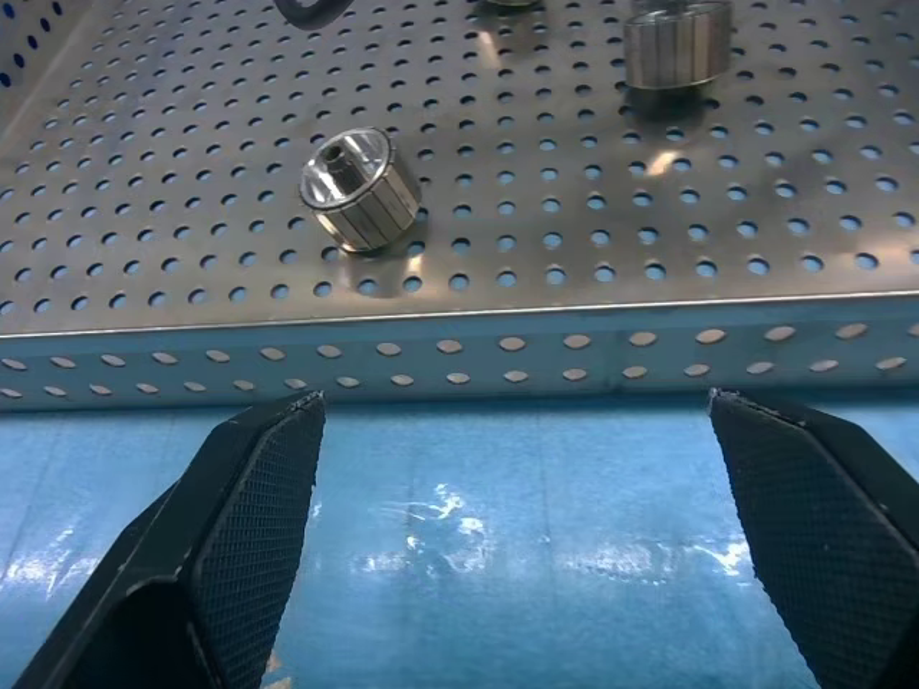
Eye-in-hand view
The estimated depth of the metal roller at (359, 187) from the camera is 7.0 inches.
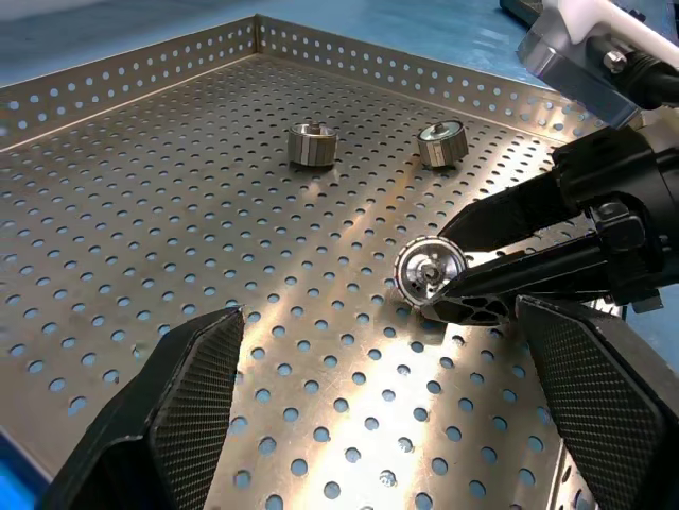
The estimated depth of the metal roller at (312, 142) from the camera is 11.6 inches.
